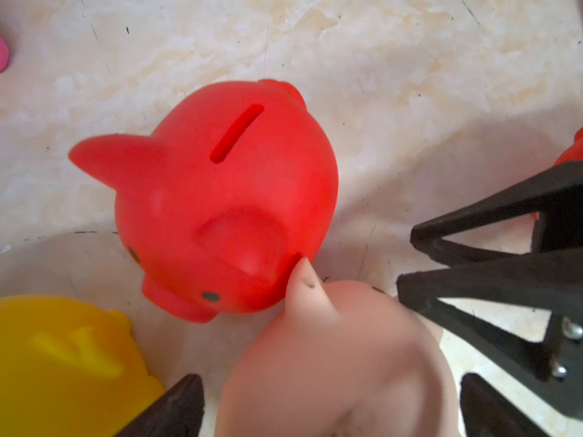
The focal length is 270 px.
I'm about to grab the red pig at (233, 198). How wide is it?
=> around 99 millimetres
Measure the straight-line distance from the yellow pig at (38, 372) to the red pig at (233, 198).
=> around 93 millimetres
